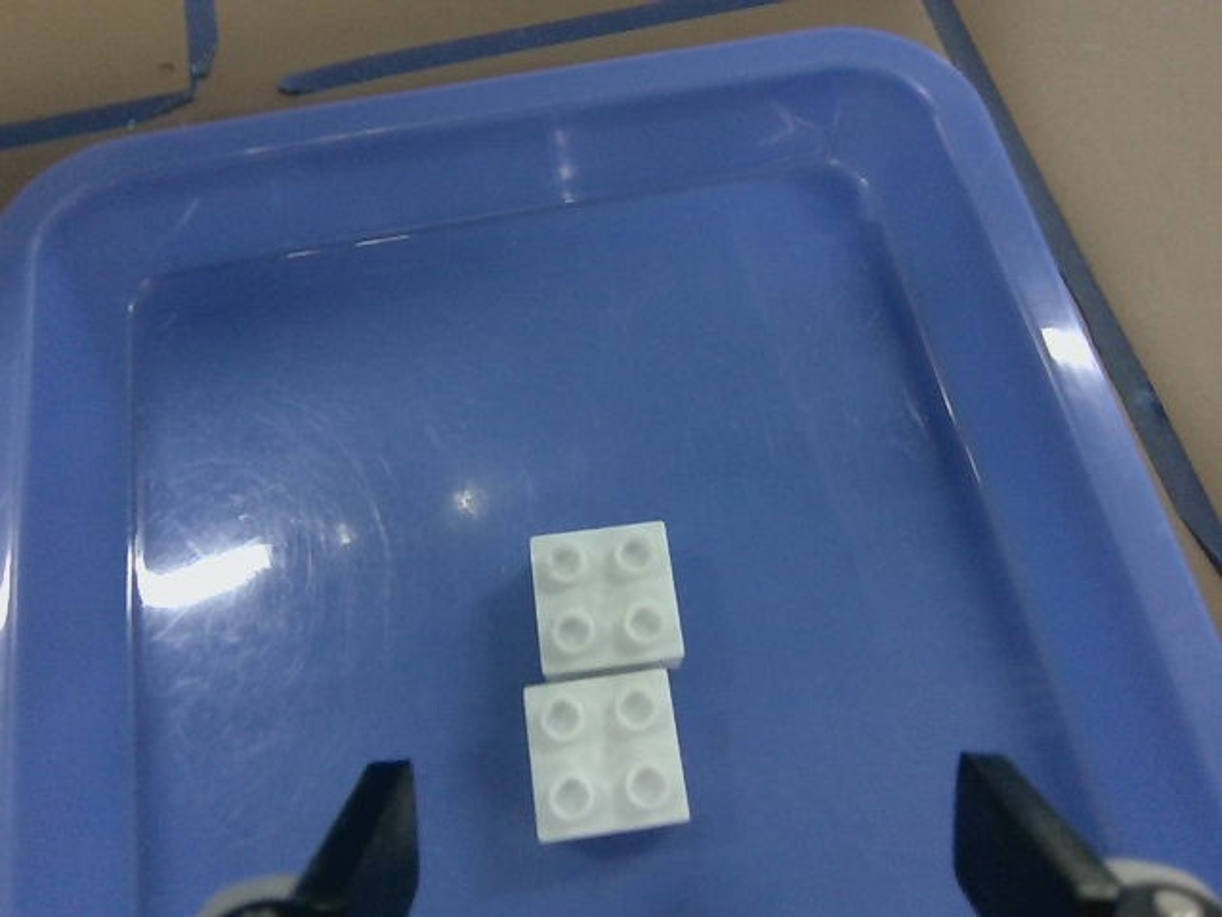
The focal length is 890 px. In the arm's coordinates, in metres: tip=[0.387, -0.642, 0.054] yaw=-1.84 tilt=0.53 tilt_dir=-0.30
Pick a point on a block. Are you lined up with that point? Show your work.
Block: at (600, 734)
Going straight down, the gripper lands at: (670, 789)
Offset right in the picture: about -0.015 m
Offset up in the picture: about 0.012 m
Picture right, in the arm's axes = (cos(yaw), sin(yaw)) = (cos(-1.84), sin(-1.84)) = (-0.266, -0.964)
Picture up, in the arm's axes = (-sin(yaw), cos(yaw)) = (0.964, -0.266)
Move = offset right * picture right + offset up * picture up = -0.015 * (-0.266, -0.964) + 0.012 * (0.964, -0.266) = (0.016, 0.011) m
Goal = tip + move = (0.387, -0.642) + (0.016, 0.011) = (0.403, -0.631) m
Length of the move = sqrt(0.016^2 + 0.011^2) = 0.019 m
Lined up (within 0.02 m)? 0.019 < 0.02, so yes
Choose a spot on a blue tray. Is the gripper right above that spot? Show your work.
Blue tray: at (732, 291)
Going straight down, the gripper lands at: (670, 789)
Offset right in the picture: about 0.024 m
Offset up in the picture: about 0.134 m
Picture right, in the arm's axes = (cos(yaw), sin(yaw)) = (cos(-1.84), sin(-1.84)) = (-0.266, -0.964)
Picture up, in the arm's axes = (-sin(yaw), cos(yaw)) = (0.964, -0.266)
Move = offset right * picture right + offset up * picture up = 0.024 * (-0.266, -0.964) + 0.134 * (0.964, -0.266) = (0.123, -0.059) m
Goal = tip + move = (0.387, -0.642) + (0.123, -0.059) = (0.510, -0.701) m
Length of the move = sqrt(0.123^2 + (-0.059)^2) = 0.136 m
Lined up (within 0.02 m)? 0.136 >= 0.02, so no
